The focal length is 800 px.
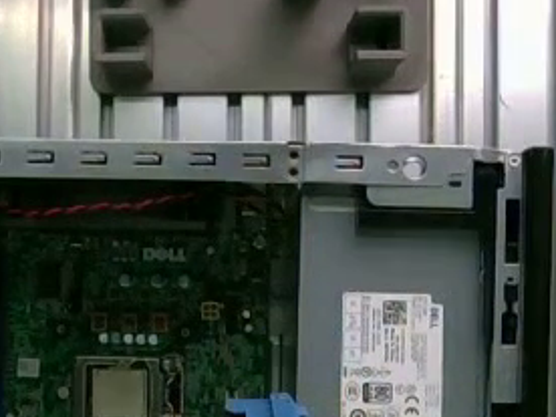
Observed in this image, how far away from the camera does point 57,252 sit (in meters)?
0.47

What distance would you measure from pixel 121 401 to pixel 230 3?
0.25 meters

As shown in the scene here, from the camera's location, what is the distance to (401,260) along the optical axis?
0.34 metres

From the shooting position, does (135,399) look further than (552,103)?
No

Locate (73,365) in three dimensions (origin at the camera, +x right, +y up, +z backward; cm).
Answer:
(-12.2, -9.4, -46.6)

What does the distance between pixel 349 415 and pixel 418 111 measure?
0.752 feet

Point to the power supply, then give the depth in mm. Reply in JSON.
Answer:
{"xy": [389, 355], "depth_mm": 336}

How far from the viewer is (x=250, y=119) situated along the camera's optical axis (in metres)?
0.49

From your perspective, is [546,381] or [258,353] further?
[258,353]

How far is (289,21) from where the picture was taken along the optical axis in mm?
496

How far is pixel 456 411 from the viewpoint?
13.19 inches

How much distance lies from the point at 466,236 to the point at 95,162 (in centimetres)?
15.7

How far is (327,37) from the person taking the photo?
19.58 inches

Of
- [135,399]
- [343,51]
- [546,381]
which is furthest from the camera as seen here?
[343,51]

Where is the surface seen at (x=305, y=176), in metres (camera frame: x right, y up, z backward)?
(0.011, 0.013, -0.327)

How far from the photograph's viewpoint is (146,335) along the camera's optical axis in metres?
0.47

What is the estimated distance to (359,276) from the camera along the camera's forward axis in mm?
338

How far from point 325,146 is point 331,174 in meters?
0.01
